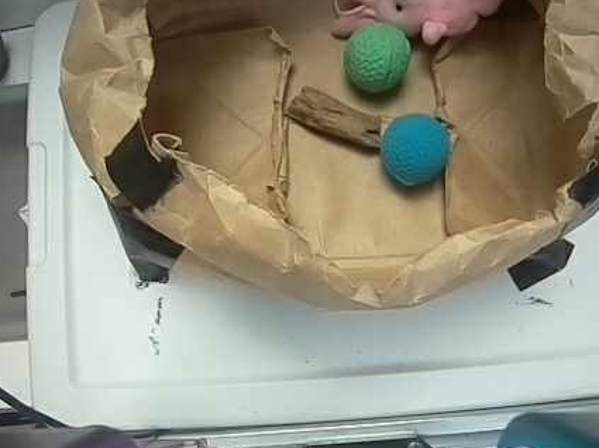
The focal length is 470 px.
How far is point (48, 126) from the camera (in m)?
0.31
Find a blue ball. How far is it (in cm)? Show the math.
Pixel: (415, 140)
Edge pixels: (415, 114), (415, 185)
Size in pixels = 185 - 114 = 71 px
Actual size ~ 4.0 cm
Distance from the camera = focal length * actual size / size in pixels = 470 * 4.0 / 71 = 26.5 cm
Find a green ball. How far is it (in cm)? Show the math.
Pixel: (377, 54)
Edge pixels: (365, 90), (387, 23)
Size in pixels = sqrt((387 - 365)**2 + (90 - 23)**2) = 71 px
Actual size ~ 3.9 cm
Distance from the camera = focal length * actual size / size in pixels = 470 * 3.9 / 71 = 25.8 cm
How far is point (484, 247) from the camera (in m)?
0.17
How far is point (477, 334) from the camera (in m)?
0.29
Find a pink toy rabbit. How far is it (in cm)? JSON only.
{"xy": [436, 2], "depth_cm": 26.6}
